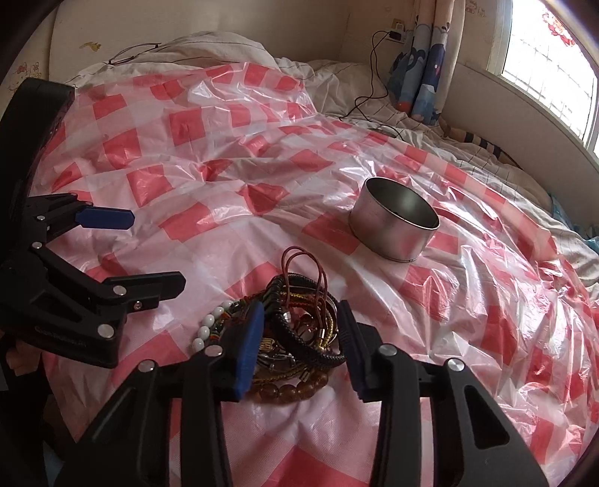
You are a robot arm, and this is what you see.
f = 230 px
<question>depth from camera for pixel (x=265, y=261)
(in inches)</question>
<answer>8.0 inches.</answer>
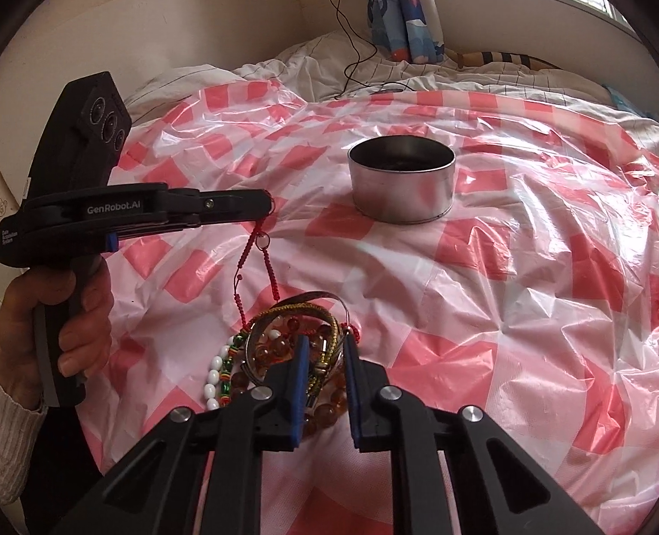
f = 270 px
<question>depth from camera for pixel (x=480, y=186)
(in inches)</question>
<answer>9.0 inches.</answer>
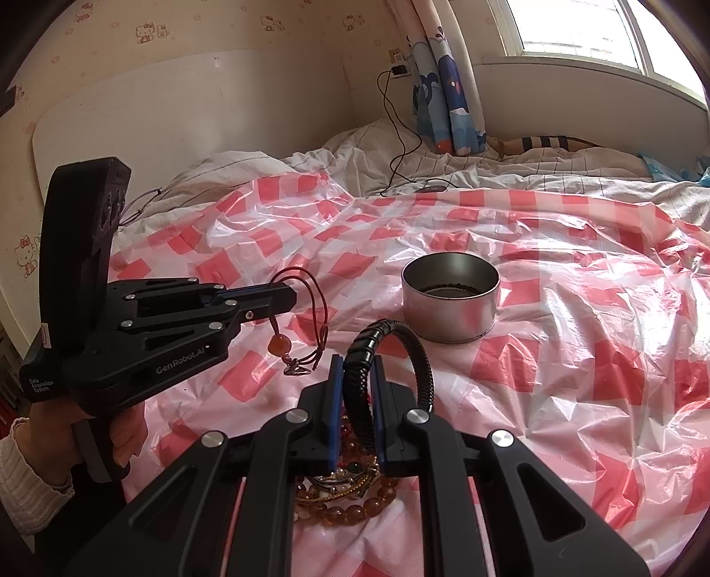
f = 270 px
<question>depth from camera for pixel (x=471, y=394)
(in inches)</question>
<answer>7.3 inches.</answer>
